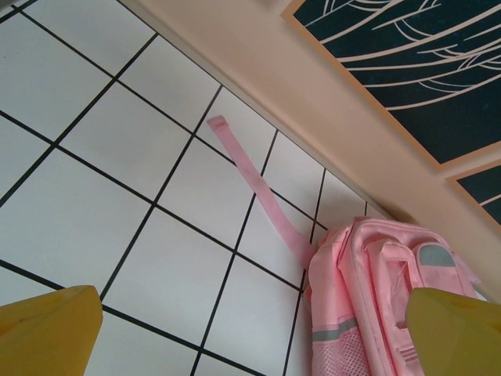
Does moving the grey reflective strip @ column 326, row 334 to the image centre require increasing its x-coordinate?
(A) yes
(B) no
Answer:
B
Swiping the grey reflective strip away from the gripper: left or right, from the camera's view?
(A) left
(B) right
Answer:
B
